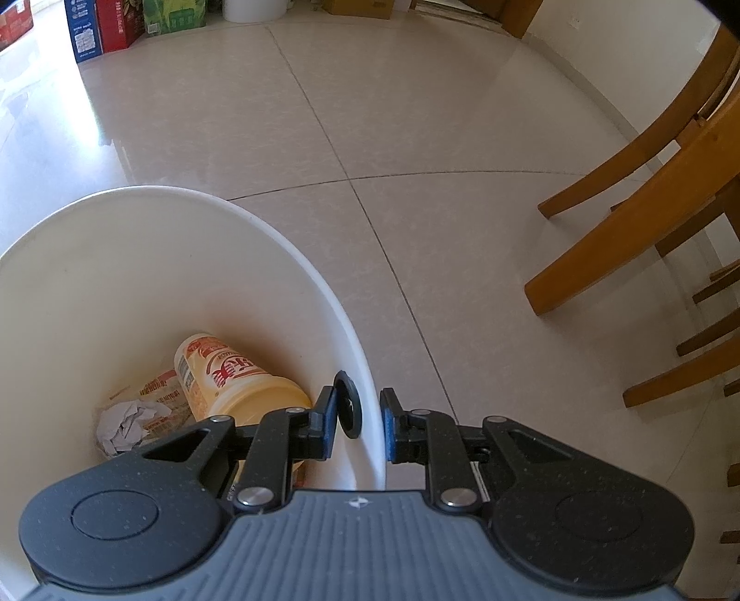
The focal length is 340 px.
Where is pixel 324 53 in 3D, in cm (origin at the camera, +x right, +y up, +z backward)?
(-10.7, 69.5, -68.8)

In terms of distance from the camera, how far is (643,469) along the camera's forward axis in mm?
455

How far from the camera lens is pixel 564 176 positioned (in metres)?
0.712

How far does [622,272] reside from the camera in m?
0.638

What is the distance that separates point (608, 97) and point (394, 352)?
1717 millimetres

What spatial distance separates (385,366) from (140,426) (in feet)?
0.916

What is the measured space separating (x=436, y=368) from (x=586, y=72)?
177.7 cm

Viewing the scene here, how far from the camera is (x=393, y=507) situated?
0.055 m

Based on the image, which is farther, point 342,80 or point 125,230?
point 342,80

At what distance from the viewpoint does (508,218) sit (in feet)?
1.890

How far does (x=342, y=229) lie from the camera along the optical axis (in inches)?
18.63

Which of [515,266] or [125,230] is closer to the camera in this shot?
[125,230]

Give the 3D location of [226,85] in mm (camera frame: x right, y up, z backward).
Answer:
(-296, 501, -559)

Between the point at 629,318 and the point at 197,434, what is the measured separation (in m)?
0.800

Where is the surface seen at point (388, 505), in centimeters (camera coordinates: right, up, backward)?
(0.4, -3.4, -5.5)

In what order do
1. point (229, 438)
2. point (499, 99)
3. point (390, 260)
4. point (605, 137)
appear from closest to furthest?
point (229, 438), point (390, 260), point (499, 99), point (605, 137)

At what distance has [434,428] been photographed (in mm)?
90

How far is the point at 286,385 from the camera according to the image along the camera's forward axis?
0.191 meters

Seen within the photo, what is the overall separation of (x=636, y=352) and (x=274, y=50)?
1110 millimetres

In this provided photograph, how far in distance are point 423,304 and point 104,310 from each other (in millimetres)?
375

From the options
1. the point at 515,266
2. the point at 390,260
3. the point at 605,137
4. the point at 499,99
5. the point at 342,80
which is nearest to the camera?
the point at 390,260

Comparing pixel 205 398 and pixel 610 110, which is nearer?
pixel 205 398

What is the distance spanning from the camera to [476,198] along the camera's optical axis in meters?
0.572
